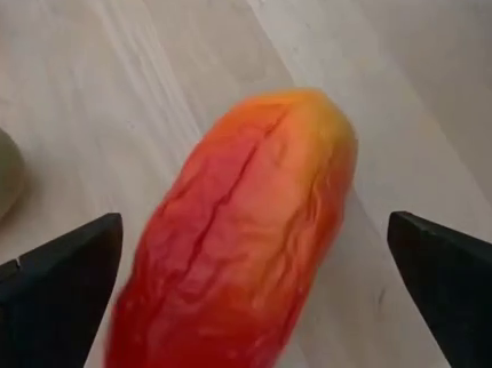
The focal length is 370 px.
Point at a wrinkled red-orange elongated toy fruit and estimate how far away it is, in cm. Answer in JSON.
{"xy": [244, 225], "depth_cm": 9.8}
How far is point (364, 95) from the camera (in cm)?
16.5
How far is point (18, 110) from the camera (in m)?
0.176
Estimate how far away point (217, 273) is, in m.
0.094
